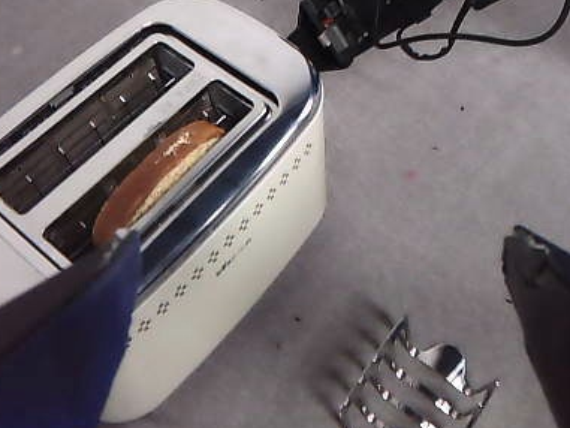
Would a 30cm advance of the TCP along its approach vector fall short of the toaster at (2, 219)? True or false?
False.
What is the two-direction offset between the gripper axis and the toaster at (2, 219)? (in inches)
left: 7.2, down: 4.7
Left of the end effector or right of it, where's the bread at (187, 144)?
left
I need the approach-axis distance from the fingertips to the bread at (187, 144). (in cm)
26.5
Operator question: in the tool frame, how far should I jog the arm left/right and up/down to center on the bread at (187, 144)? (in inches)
left: 3.3, down: 3.5
